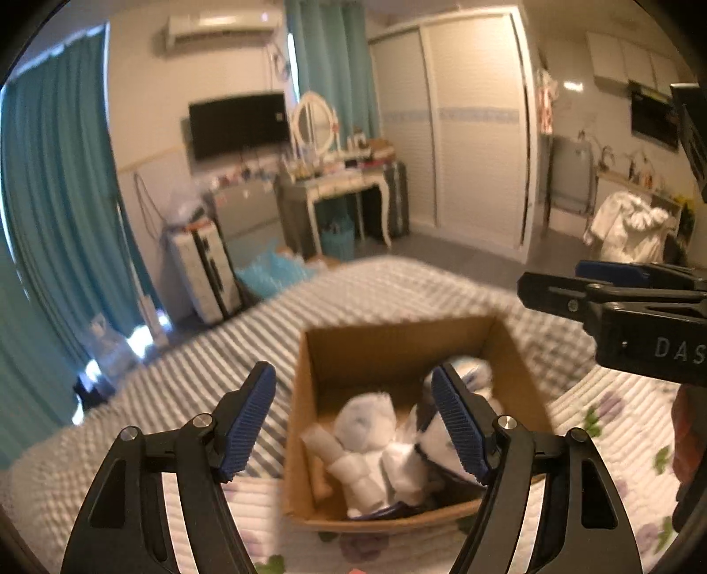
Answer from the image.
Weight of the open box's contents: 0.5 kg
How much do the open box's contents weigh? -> The open box's contents weigh 0.5 kg.
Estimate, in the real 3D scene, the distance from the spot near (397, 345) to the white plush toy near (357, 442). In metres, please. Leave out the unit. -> 0.11
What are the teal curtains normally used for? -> Blocking light and giving privacy
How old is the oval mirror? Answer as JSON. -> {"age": null, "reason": "can't tell from the photo"}
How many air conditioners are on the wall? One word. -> One
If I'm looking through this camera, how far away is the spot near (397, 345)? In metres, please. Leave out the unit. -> 0.28
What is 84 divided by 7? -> It's 12
